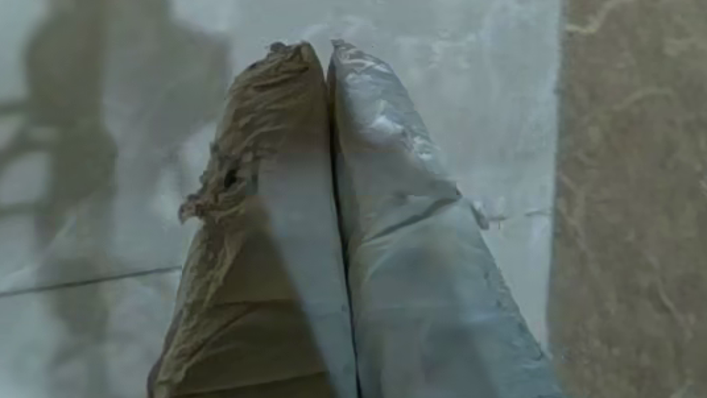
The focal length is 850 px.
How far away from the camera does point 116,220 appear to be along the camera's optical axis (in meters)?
0.571

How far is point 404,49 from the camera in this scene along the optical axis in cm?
59.9

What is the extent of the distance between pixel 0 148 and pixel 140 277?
133 millimetres

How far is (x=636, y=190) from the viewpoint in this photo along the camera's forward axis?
0.591 m

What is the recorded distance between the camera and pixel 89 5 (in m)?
0.516

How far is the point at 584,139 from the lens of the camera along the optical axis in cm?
63.3

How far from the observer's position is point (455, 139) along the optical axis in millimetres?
637

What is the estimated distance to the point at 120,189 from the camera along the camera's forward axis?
564 mm

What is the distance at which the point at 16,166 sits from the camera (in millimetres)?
535

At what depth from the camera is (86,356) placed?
1.958 feet

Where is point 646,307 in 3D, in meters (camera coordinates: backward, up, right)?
(-0.603, -0.071, 0.192)

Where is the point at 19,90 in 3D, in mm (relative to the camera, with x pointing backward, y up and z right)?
(-519, 69, -214)

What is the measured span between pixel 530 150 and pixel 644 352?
0.160 meters

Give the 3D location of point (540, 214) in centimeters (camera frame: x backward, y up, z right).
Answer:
(-68.3, -1.0, 14.0)

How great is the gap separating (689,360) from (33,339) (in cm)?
43.1
